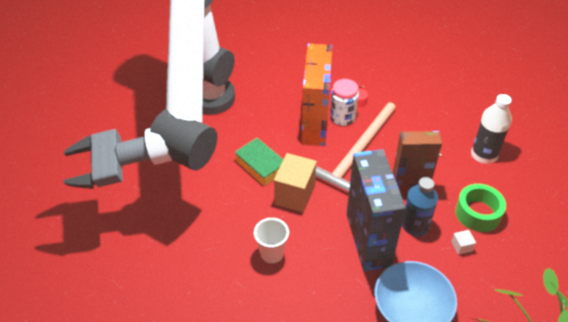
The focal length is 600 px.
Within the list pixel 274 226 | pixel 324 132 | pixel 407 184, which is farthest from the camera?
pixel 324 132

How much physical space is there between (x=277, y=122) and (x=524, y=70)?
0.745 meters

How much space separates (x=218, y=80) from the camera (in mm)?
1545

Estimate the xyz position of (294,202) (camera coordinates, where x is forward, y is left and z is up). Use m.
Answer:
(1.386, -0.025, -0.095)

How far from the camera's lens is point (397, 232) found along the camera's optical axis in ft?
3.947

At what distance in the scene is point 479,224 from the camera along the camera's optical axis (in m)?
1.347

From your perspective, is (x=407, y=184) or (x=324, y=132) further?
(x=324, y=132)

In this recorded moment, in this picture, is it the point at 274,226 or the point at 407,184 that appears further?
the point at 407,184

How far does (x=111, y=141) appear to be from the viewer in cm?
124.6

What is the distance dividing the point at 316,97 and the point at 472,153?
43.2cm

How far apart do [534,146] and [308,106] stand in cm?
59.7

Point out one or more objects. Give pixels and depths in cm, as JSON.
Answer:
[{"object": "sponge", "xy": [259, 161], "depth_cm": 146.4}, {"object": "box", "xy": [316, 94], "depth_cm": 141.3}, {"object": "bottle", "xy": [492, 131], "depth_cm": 142.1}]

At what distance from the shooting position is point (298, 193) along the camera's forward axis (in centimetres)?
135.6

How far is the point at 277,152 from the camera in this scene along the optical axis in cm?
153.2

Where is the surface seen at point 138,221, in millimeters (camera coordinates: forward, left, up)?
(1391, 341, -141)

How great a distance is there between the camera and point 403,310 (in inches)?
48.52

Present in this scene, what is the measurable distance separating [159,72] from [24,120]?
396mm

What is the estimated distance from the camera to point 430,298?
124.8 centimetres
